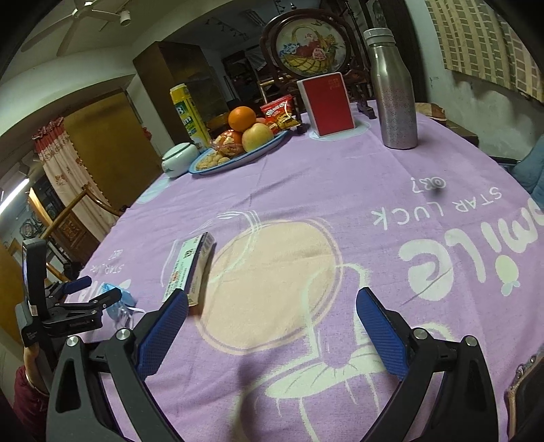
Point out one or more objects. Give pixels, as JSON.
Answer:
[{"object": "maroon sleeve", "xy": [29, 394]}]

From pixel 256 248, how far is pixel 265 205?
0.080m

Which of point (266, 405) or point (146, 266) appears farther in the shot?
point (146, 266)

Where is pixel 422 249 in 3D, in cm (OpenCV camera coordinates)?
(13.1, 1.6, 15.0)

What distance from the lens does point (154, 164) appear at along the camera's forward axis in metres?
2.231

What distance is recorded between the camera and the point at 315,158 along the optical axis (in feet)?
1.157

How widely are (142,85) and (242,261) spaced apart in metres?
2.745

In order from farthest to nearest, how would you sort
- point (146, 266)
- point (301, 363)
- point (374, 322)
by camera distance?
1. point (146, 266)
2. point (301, 363)
3. point (374, 322)

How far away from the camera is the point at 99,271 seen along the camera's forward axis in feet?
1.163

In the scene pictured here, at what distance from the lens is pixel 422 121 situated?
0.338m

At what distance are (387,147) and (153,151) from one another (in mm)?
2730

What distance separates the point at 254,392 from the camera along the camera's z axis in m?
0.115

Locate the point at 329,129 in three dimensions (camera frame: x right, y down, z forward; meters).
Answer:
(0.127, -0.233, 0.425)

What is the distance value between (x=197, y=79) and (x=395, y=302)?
3215 mm

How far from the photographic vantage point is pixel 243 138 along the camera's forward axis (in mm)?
464

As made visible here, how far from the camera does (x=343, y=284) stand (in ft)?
0.523

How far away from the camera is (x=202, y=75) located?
2.304 meters

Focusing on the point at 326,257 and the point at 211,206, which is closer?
the point at 326,257
